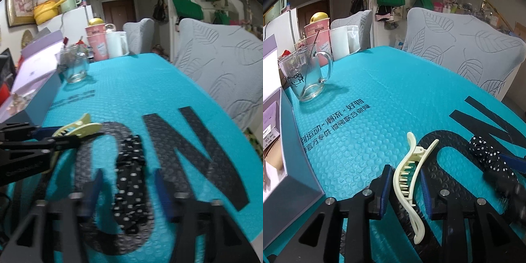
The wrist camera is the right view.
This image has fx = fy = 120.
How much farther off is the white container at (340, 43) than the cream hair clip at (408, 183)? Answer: 18.6 centimeters.
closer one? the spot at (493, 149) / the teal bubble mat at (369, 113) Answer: The spot at (493, 149).
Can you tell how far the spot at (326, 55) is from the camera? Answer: 16.9 centimeters.
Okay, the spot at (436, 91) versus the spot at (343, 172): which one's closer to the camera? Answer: The spot at (343, 172).
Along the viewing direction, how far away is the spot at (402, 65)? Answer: 27.2 centimeters.
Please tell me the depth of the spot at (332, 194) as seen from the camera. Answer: 10.8 centimeters.
